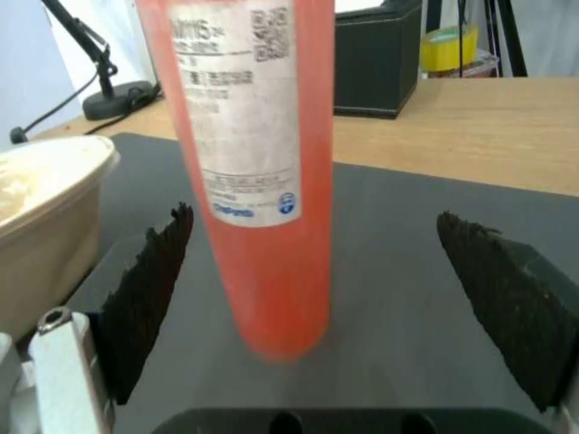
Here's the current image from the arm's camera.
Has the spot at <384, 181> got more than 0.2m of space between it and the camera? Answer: yes
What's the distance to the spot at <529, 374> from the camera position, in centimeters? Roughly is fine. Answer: It's roughly 8cm from the lens.
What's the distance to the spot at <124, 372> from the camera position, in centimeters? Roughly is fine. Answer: Roughly 8cm.
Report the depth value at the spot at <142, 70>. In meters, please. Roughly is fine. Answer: The camera is 0.79m from the spot at <142, 70>.
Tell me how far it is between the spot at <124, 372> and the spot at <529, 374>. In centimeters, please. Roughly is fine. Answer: approx 11cm
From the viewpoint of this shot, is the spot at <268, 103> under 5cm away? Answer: no
